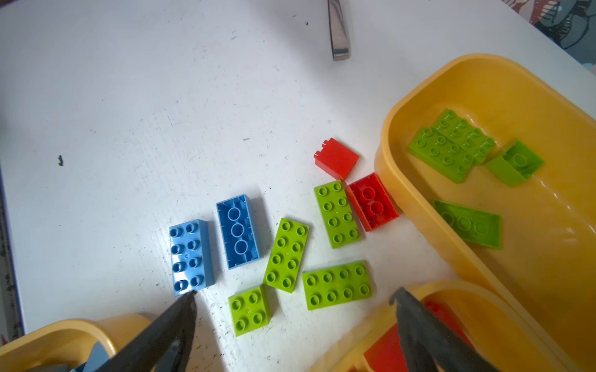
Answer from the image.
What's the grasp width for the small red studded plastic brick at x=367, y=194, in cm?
3.6 cm
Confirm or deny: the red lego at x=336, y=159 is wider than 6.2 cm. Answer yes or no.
No
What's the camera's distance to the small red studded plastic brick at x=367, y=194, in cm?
21.9 cm
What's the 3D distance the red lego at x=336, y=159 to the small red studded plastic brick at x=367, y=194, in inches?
1.9 in
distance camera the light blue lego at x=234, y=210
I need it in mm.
219 mm
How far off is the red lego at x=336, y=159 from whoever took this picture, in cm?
23.3 cm
